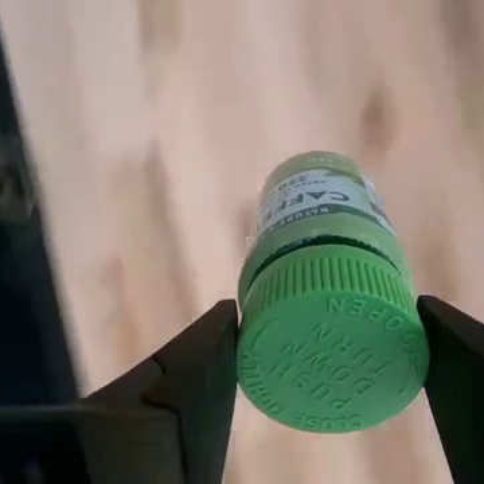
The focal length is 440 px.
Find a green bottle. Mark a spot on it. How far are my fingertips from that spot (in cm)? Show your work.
Where the fingertips would meet: pixel (329, 316), depth ~ 10.9 cm
Green bottle: pixel (330, 303), depth ~ 8.3 cm
Forward = object depth - fingertip depth = 8.3 - 10.9 = -2.6 cm
Right of the fingertips ~ -0.3 cm
Down from the fingertips ~ -0.7 cm
Straight-line distance = sqrt(forward**2 + right**2 + down**2) = sqrt((-2.6)**2 + (-0.3)**2 + (-0.7)**2) = 2.7 cm
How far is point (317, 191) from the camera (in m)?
0.11
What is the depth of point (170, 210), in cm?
31.2
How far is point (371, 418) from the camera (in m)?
0.10
